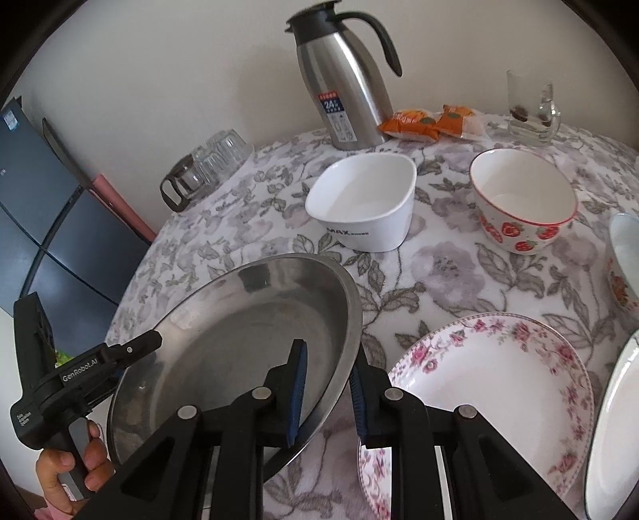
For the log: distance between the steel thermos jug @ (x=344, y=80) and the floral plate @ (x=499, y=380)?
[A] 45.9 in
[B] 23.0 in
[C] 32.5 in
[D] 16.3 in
D

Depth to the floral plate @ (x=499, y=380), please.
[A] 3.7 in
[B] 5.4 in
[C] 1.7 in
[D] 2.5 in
B

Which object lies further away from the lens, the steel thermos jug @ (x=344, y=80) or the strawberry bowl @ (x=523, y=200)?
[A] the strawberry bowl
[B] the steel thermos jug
B

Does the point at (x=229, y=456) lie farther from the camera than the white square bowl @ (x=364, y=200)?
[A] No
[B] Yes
A

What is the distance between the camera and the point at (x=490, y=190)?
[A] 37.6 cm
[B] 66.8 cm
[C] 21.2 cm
C

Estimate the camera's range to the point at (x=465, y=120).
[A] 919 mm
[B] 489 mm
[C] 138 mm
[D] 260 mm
D

